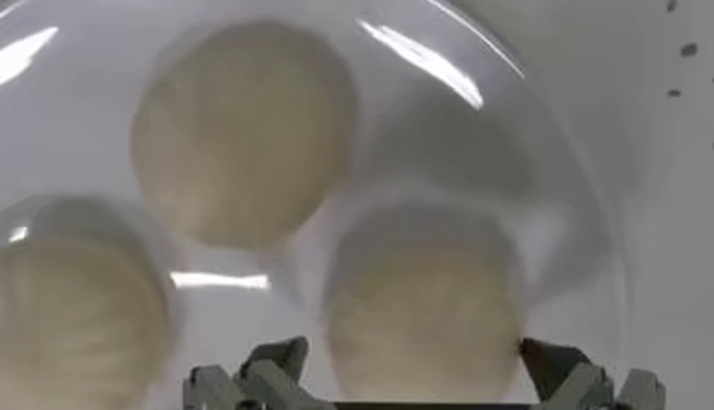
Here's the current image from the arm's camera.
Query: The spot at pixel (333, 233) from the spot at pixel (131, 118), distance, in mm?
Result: distance from the spot at pixel (333, 233) to the spot at pixel (131, 118) is roughly 97 millimeters
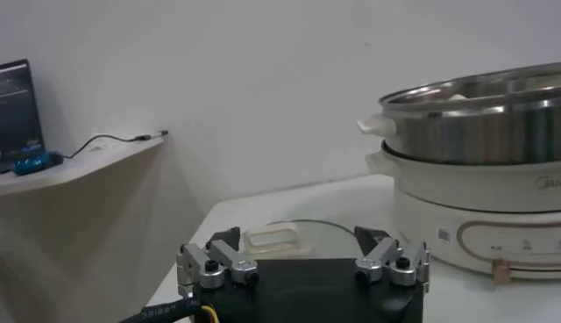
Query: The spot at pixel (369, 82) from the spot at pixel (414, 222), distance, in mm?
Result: distance from the spot at pixel (369, 82) to the spot at pixel (414, 222) is roughly 415 millimeters
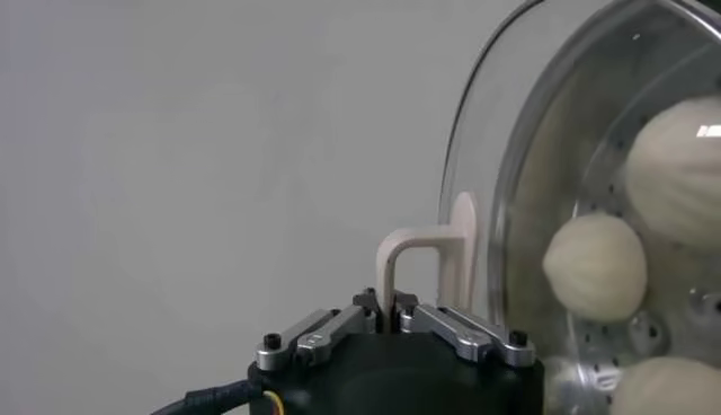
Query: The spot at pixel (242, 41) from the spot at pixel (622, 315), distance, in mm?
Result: distance from the spot at pixel (242, 41) to the spot at pixel (622, 315) is roughly 500 millimeters
